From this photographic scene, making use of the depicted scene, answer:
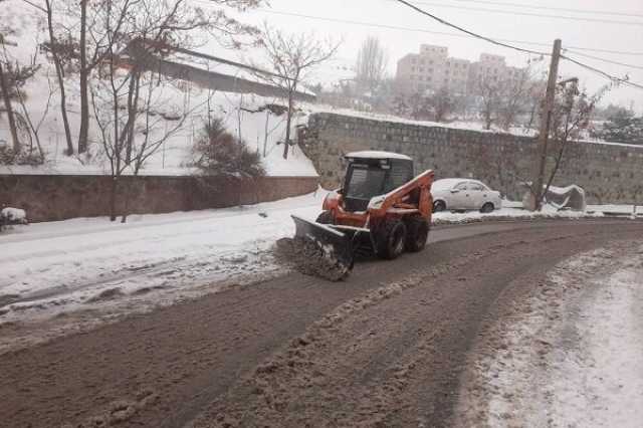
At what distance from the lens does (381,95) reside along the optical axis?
2378 inches

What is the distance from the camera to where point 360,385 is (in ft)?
12.5

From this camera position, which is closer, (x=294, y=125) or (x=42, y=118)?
(x=42, y=118)

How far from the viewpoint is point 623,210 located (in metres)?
22.2

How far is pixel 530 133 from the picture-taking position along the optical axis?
24969 mm

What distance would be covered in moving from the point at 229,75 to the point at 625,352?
24.3 m

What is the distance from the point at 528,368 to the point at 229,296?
3.64 m

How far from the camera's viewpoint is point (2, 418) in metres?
3.10

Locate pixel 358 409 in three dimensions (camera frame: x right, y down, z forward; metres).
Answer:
(0.29, 1.57, 3.45)

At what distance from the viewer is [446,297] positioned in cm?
626

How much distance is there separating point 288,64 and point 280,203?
716 centimetres

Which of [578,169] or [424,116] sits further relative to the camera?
[424,116]

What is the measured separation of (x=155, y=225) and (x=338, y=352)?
702 cm

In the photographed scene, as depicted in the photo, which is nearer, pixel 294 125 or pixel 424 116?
pixel 294 125

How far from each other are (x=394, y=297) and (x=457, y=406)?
2.61 meters

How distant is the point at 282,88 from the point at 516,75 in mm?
25350

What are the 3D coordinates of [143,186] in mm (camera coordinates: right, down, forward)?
(-5050, -782, 12172)

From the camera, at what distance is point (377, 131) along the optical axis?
778 inches

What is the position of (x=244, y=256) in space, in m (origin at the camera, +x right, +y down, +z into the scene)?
(-1.37, 0.76, 7.67)

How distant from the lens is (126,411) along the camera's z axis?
10.5 ft

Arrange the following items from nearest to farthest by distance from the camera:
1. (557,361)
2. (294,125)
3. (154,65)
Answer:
(557,361)
(154,65)
(294,125)

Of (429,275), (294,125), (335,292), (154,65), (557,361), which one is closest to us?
(557,361)

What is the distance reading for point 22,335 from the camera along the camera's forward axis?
4371mm
